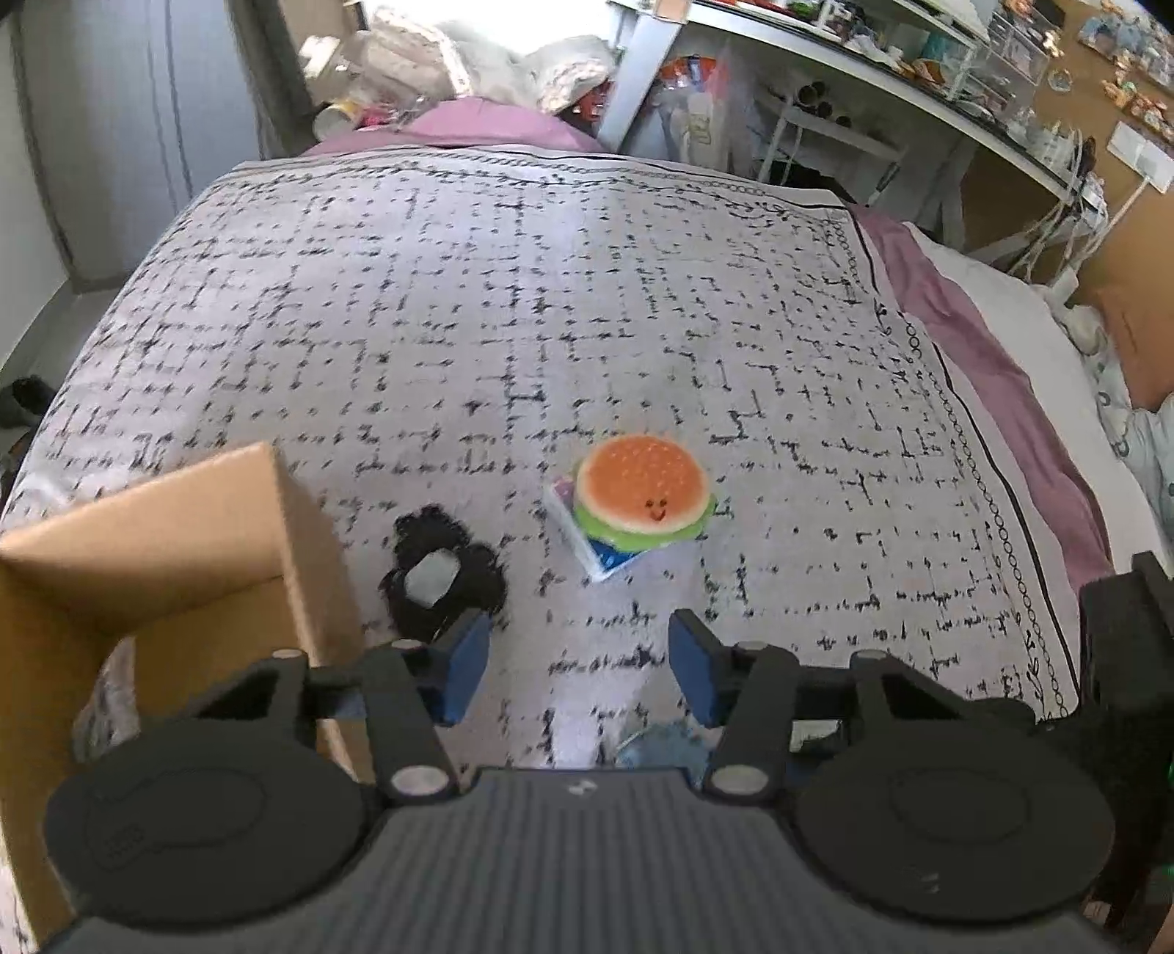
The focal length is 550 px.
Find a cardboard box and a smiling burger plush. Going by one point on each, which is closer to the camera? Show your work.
Cardboard box: pixel (218, 561), depth ≈ 19.9 cm
Smiling burger plush: pixel (642, 492), depth ≈ 22.9 cm
Compare the depths: 19.9 < 22.9
Closer: cardboard box
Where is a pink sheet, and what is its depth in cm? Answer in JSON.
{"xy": [947, 312], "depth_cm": 48.1}
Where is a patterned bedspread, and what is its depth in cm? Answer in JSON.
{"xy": [434, 326], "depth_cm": 35.1}
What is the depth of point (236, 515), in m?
0.184
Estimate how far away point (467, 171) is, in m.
0.481
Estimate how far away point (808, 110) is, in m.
0.757
